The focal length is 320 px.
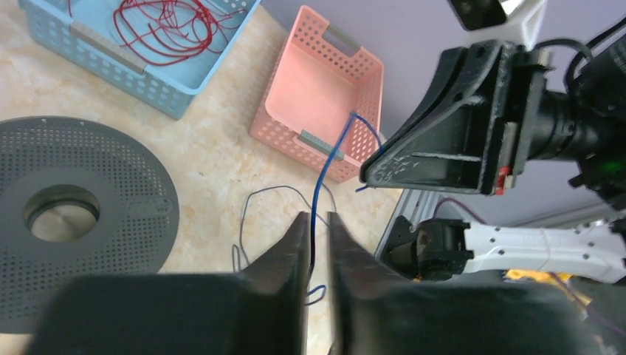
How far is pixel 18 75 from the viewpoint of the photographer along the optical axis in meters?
0.368

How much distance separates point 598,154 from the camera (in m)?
0.257

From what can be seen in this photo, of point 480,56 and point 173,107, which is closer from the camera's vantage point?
point 480,56

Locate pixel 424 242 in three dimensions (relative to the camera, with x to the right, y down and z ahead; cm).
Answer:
(16.2, 9.9, 48.4)

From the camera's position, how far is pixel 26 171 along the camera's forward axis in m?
0.284

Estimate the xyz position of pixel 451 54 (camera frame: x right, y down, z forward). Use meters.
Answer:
(0.097, -0.090, 0.231)

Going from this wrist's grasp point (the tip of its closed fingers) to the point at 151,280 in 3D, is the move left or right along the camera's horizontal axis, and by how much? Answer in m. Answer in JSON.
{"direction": "left", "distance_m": 0.018}

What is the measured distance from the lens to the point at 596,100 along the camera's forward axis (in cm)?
22.4

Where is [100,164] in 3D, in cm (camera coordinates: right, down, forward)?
(-22.1, -1.3, 32.0)

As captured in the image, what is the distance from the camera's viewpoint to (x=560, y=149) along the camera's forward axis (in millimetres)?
240

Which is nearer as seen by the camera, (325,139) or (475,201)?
(325,139)

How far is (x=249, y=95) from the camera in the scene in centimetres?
55.1

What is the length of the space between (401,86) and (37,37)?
2.024 ft

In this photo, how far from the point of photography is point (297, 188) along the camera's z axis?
1.750 ft

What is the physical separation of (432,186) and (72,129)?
34.5 cm

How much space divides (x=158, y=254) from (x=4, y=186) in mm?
138

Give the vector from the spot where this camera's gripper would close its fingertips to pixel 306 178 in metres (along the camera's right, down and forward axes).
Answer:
(-0.020, -0.018, 0.404)

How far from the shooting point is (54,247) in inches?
10.83

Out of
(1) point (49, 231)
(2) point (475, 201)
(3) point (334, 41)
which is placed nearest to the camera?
(1) point (49, 231)

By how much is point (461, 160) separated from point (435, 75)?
0.067 metres

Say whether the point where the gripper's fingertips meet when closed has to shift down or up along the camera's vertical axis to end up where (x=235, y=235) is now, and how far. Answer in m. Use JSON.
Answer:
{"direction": "down", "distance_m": 0.061}

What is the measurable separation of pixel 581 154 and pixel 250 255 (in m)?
0.381

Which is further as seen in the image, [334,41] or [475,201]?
[475,201]

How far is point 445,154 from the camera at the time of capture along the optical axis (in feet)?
0.710

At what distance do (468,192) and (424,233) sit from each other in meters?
0.291

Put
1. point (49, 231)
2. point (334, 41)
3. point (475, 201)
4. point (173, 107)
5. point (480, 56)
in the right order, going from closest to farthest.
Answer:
point (480, 56) → point (49, 231) → point (173, 107) → point (334, 41) → point (475, 201)

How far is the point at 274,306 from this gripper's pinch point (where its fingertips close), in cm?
10.5
